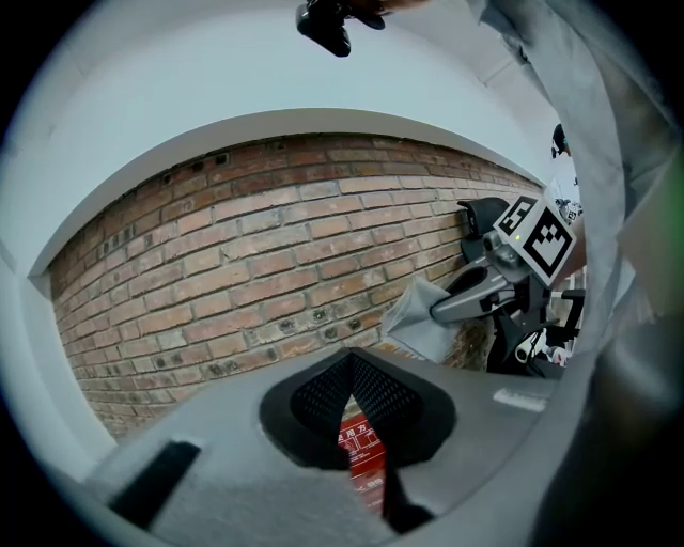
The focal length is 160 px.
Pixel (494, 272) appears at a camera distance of 6 inches.
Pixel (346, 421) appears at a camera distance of 18 inches.
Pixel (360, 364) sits 4 inches from the camera.
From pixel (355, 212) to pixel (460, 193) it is 23 inches.
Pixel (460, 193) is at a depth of 25 inches.
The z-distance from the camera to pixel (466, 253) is 18 inches.
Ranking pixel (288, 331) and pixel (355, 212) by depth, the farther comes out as pixel (355, 212).
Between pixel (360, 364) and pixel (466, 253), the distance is 22 inches.
